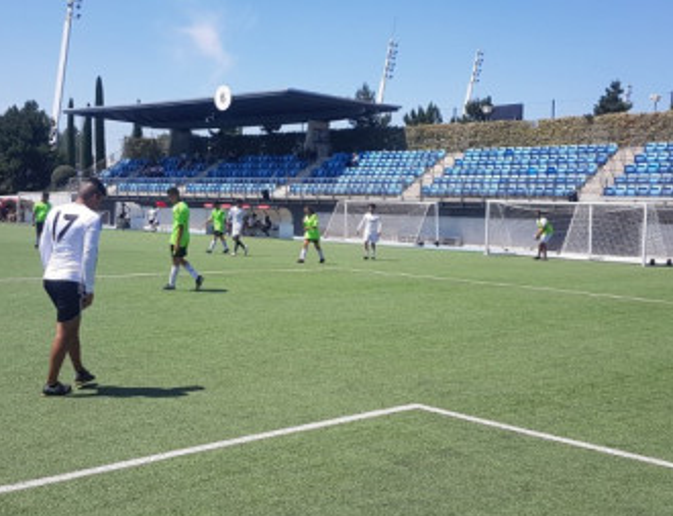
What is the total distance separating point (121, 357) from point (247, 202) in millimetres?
41629

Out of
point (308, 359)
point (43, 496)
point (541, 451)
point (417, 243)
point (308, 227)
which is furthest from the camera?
point (417, 243)

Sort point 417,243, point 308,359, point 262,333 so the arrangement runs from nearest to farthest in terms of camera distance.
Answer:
point 308,359
point 262,333
point 417,243

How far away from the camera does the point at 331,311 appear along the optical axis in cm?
1445

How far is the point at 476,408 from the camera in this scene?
792cm

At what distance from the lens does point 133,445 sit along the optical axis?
6383 mm

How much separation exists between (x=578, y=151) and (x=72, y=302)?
41377mm

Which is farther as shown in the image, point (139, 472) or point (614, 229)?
point (614, 229)

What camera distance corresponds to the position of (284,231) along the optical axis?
1790 inches

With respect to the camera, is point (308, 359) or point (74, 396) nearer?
point (74, 396)

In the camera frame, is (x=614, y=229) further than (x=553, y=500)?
Yes

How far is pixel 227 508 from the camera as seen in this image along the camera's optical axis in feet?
17.0

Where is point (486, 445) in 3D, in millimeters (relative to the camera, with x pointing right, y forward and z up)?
(1148, 6757, -1438)

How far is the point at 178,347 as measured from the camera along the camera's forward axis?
10.5 m

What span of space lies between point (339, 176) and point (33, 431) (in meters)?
45.8

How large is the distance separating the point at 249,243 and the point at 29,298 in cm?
2326

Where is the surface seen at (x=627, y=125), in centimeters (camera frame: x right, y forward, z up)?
(1563, 4662, 718)

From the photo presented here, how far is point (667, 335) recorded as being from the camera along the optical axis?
12.9 m

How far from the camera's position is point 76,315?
7817mm

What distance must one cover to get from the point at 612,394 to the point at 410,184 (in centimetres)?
3978

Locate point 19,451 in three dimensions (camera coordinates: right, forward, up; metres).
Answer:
(-2.28, 6.13, -1.39)

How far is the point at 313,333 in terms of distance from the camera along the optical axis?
11.9 meters

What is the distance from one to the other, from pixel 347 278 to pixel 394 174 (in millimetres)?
29137
